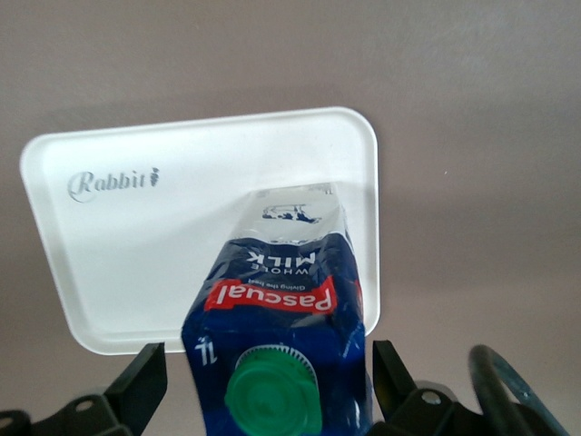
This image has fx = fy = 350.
Checking: how far is the surface at x=535, y=241 from my camera right now, in centimetres? Format: JSON
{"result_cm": 31.9}
ok so the milk at x=282, y=328 and the surface at x=478, y=331, which one is further away from the camera in this shot
Format: JSON
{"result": "surface at x=478, y=331"}
Can you measure the surface at x=535, y=241 to the surface at x=359, y=238, in centimetres? Format: JSON
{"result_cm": 16.2}
The milk at x=282, y=328 to the surface at x=452, y=106, how far, in centimetres? Format: JSON
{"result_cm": 25.2}
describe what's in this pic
A blue and white Pascual whole milk container with a green cap is over a white tray on a plain greyish-brown surface, with black gripper parts at the bottom edge.
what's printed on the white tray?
It has the word "Rabbit" in grey lettering with a small dark motif beside it.
